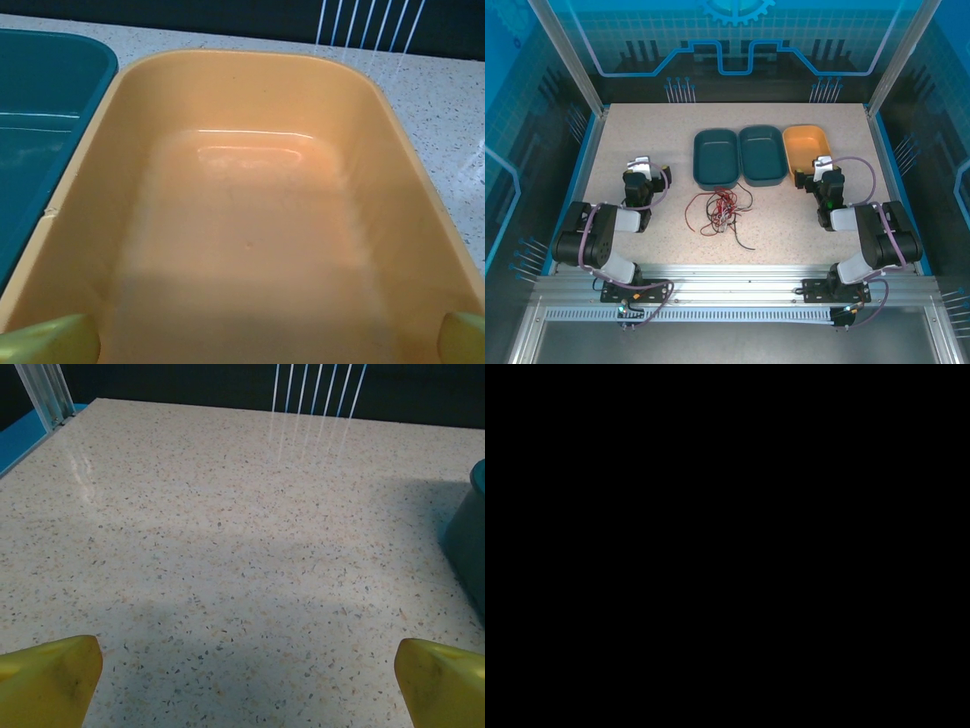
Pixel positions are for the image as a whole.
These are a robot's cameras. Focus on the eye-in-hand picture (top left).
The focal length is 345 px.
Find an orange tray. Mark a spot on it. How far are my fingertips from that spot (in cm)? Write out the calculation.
Where the fingertips would meet: at (267, 332), depth ~ 9.3 cm
Orange tray: at (244, 56), depth ~ 23.6 cm
Ahead = object depth - fingertip depth = 23.6 - 9.3 = 14.3 cm
Right of the fingertips ~ -1.4 cm
Down from the fingertips ~ -13.6 cm
Total distance = sqrt(ahead**2 + right**2 + down**2) = sqrt(14.3**2 + (-1.4)**2 + (-13.6)**2) = 19.8 cm
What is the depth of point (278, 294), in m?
0.18
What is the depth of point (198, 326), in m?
0.17
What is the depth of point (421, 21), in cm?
39.7
